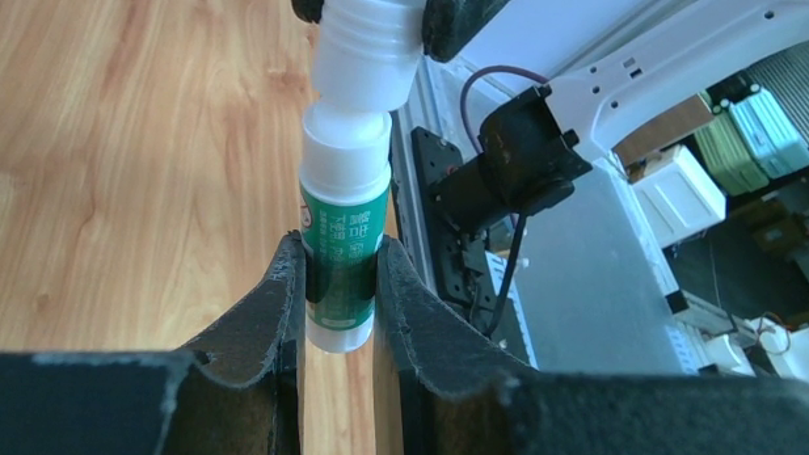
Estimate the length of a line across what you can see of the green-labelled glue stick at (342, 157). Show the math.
True span ≈ 1.7 cm
Endpoints: (302, 150), (388, 165)
Span in the image = √((388 − 302)² + (165 − 150)²) = 87 px
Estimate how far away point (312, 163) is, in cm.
11.1
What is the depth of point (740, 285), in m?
3.677
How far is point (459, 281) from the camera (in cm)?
50.2
